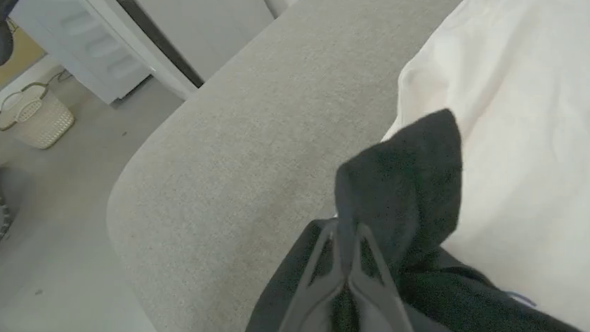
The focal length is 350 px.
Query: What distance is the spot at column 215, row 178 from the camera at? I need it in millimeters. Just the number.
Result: 294
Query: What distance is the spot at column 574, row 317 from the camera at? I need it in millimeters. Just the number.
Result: 126
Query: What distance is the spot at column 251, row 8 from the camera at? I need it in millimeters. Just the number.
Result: 1151
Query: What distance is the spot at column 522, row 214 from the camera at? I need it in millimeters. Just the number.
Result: 158
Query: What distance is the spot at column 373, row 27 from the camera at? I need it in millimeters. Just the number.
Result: 321
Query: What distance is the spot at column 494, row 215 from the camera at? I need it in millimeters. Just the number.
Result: 164
